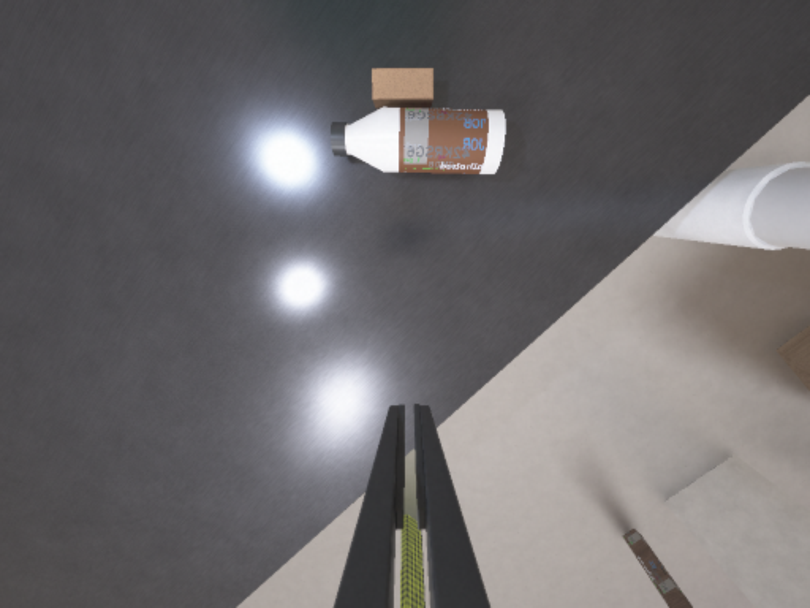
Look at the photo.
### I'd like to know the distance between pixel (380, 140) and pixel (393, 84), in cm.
5.8 centimetres.

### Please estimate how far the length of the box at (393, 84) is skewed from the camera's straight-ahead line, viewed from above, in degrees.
89 degrees.

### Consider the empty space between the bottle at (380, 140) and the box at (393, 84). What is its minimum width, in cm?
0.7 centimetres.

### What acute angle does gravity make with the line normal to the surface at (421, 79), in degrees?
0 degrees.

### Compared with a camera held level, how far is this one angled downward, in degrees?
73 degrees.

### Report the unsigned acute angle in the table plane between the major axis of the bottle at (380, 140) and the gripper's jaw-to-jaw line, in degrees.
2 degrees.

